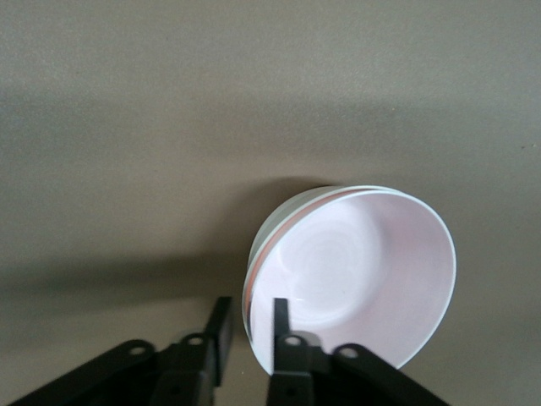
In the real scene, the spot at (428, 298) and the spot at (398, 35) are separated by fifteen centimetres, point to point.
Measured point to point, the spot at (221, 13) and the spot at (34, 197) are thirteen centimetres apart.
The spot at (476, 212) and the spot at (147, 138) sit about twenty-two centimetres from each other.
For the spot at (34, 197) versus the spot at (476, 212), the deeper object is the spot at (476, 212).
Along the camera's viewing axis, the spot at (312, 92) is eighteen centimetres out.
